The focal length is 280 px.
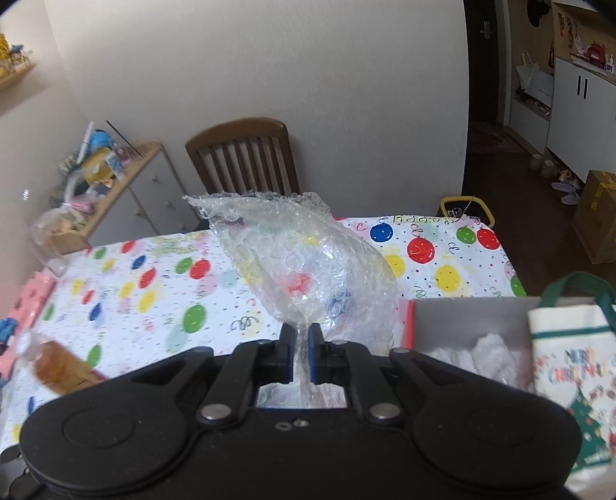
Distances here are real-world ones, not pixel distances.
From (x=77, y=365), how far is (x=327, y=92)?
1.06m

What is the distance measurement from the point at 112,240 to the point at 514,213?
204.4 centimetres

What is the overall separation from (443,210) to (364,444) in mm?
1254

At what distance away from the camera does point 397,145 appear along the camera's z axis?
1.04 meters

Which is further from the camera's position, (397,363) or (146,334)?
(146,334)

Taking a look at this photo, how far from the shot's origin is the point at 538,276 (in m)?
1.08

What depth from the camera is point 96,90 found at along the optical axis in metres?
0.85

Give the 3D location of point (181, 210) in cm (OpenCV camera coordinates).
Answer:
(-55.1, -24.1, 122.6)

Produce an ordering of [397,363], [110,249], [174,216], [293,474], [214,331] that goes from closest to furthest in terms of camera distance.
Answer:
[293,474]
[397,363]
[214,331]
[110,249]
[174,216]

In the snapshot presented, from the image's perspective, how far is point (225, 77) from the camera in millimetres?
875

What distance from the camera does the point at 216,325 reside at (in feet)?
1.33

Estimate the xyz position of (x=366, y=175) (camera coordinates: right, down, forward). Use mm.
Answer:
(277, -370, 1161)

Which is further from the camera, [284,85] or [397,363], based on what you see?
[284,85]

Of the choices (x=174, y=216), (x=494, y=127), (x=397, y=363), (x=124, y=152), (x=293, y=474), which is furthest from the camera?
(x=494, y=127)

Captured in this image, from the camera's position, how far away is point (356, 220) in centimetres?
49.3

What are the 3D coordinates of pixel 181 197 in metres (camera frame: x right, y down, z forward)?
(-0.558, -0.305, 1.229)

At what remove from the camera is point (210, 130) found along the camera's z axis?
1.00 metres

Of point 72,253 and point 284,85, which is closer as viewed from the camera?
point 72,253

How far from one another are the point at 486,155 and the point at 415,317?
233.4 centimetres

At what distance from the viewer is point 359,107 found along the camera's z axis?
94.5 cm

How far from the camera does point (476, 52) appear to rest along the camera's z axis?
1704 millimetres

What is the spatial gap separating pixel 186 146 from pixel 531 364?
48.67 inches

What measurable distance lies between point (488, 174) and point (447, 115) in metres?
1.12
